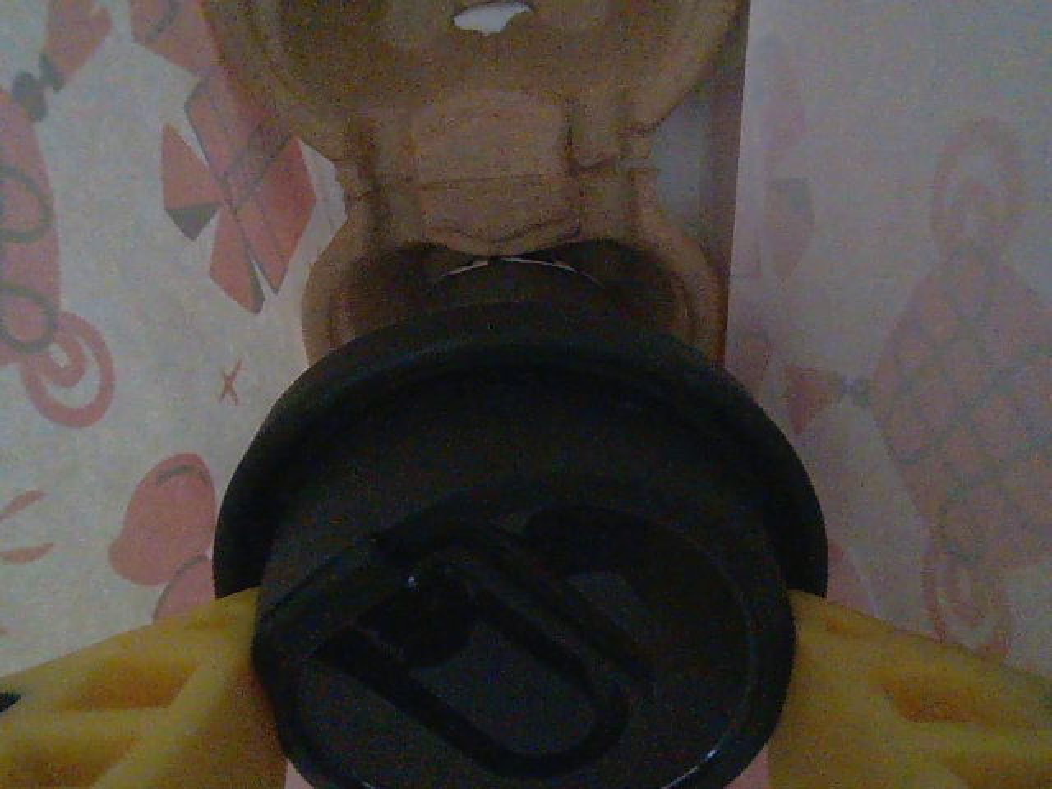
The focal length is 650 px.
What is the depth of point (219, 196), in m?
0.13
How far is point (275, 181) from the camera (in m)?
0.16
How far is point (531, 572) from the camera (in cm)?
7.0
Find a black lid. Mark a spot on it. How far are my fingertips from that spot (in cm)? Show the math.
Where the fingertips would meet: pixel (532, 625), depth ≈ 9.4 cm
Black lid: pixel (523, 530), depth ≈ 7.1 cm
Forward = object depth - fingertip depth = 7.1 - 9.4 = -2.3 cm
Right of the fingertips ≈ -0.1 cm
Down from the fingertips ≈ -1.9 cm
Total distance = √(forward² + right² + down²) = √((-2.3)² + (-0.1)² + (-1.9)²) = 3.0 cm
